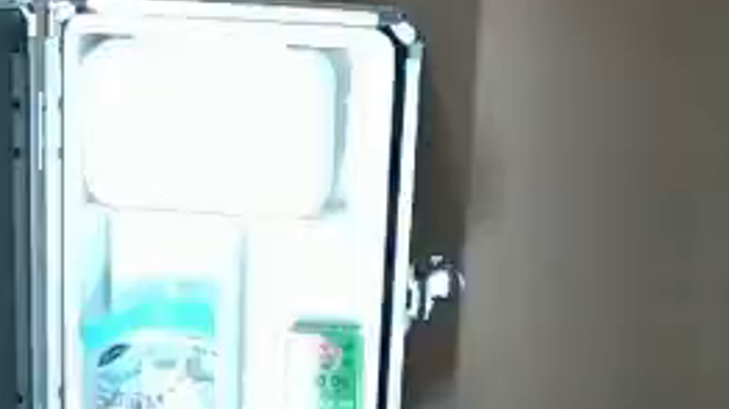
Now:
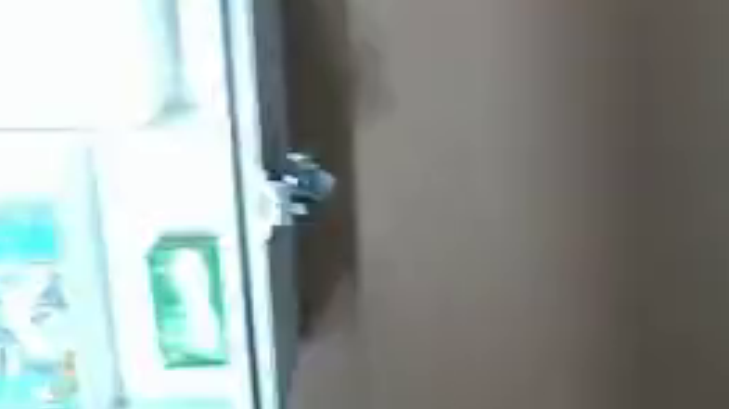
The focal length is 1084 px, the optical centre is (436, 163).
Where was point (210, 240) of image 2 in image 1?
[345, 328]
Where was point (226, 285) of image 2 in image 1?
[363, 370]
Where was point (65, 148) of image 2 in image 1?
[226, 233]
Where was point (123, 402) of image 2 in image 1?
out of view
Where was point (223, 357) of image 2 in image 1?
out of view
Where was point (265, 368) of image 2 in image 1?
out of view
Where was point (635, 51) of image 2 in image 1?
out of view
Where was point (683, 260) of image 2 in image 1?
out of view
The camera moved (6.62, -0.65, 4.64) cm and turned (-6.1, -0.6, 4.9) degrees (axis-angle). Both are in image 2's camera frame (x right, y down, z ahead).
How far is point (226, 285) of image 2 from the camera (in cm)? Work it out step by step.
In image 1: (363, 370)
Lens distortion: small
With the camera's turn undone = (363, 370) rotated by (6.1, 0.6, -4.9) degrees = (388, 257)
Shift in x = 388 - 226 = 162 px
Pixels from centre = 388 - 436 = -48 px
Depth = (focal length * move right - pixels from centre * move ahead) / shift = (1084 * 6.62 - (-48) * 4.64) / 162 = (7176.08 - (-222.72)) / 162 = 7398.8 / 162 = 45.7 cm
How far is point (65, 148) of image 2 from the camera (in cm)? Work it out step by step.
In image 1: (226, 233)
Lens distortion: small
With the camera's turn undone = (226, 233) rotated by (6.1, 0.6, -4.9) degrees = (240, 135)
Shift in x = 240 - 65 = 175 px
Pixels from centre = 240 - 436 = -196 px
Depth = (focal length * move right - pixels from centre * move ahead) / shift = (1084 * 6.62 - (-196) * 4.64) / 175 = (7176.08 - (-909.44)) / 175 = 8085.52 / 175 = 46.2 cm
